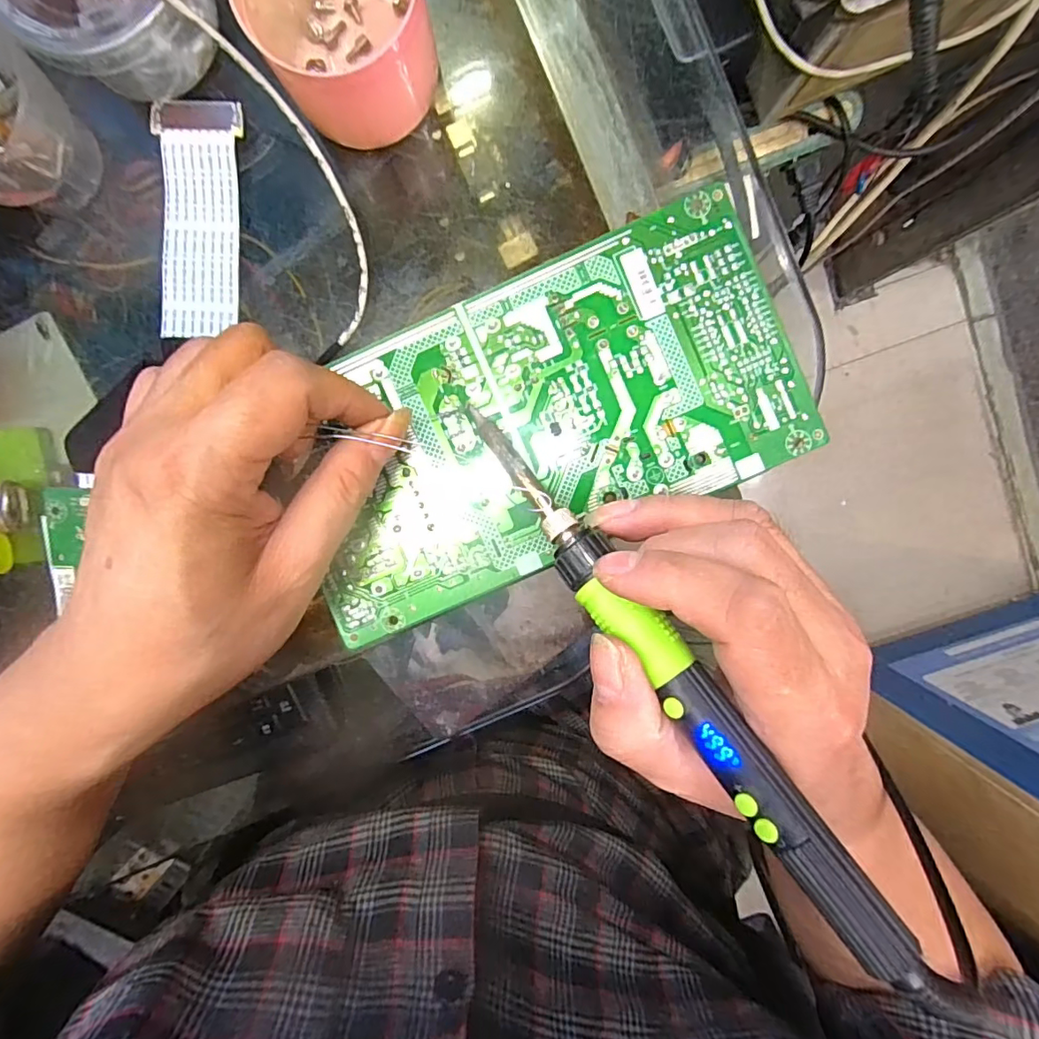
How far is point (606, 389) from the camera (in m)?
0.211
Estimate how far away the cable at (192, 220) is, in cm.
23.4
